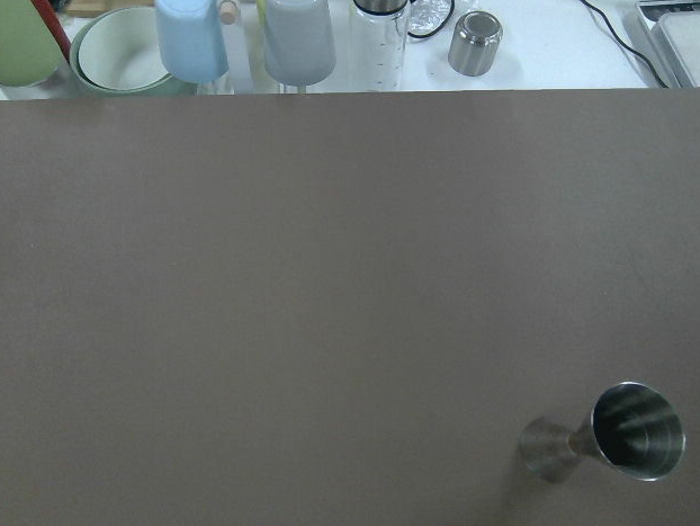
I'd like the distance from the camera to pixel [193, 176]. Reply in plain English.
Relative to the camera, pixel [193, 176] sits at a depth of 17.8 inches.
Pixel [188, 502] and pixel [476, 246]: which is further from the camera? Reply in plain English.
From the camera's viewpoint, the farther of pixel [188, 502] and pixel [476, 246] is pixel [476, 246].
Depth reading at pixel [656, 338]? Reply in plain English.
The camera depth at pixel [656, 338] is 15.9 inches.
